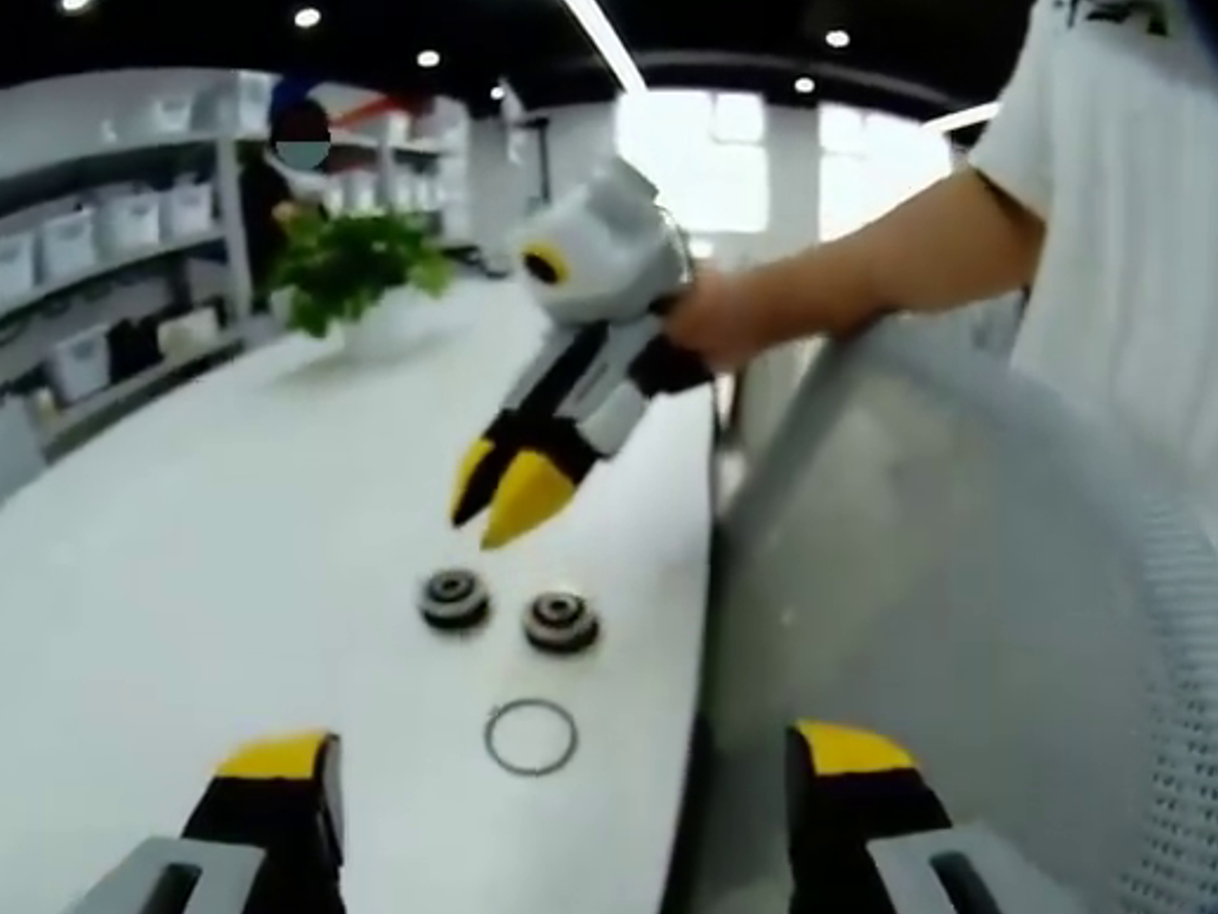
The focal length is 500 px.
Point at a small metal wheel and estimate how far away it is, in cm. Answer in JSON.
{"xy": [560, 617], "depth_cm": 27.1}
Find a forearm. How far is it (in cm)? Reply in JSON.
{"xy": [905, 258], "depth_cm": 20.4}
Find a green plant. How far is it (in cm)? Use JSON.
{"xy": [338, 265], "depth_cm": 72.0}
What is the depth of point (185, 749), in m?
0.206
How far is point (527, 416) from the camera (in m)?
0.265
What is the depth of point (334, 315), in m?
0.786
